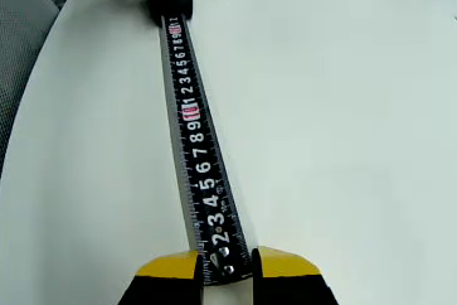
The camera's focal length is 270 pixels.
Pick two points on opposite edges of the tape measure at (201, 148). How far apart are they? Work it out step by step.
True size ~ 2.5 cm
Opposite edges: (175, 156), (218, 144)
Size in the image = sqrt((218 - 175)**2 + (156 - 144)**2) = 45 px
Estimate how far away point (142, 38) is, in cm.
24.1
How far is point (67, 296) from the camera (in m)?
0.110
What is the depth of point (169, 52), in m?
0.207
